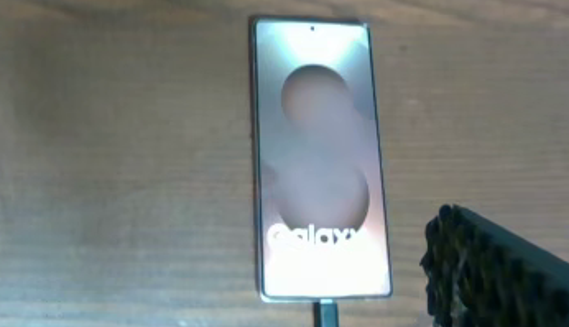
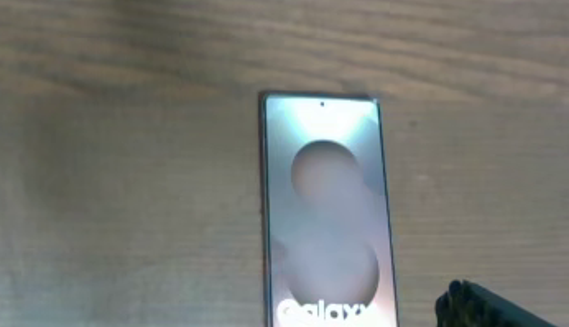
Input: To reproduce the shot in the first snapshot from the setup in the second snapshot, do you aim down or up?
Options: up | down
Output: down
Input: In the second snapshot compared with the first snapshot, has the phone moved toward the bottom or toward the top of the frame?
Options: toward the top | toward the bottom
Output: toward the bottom
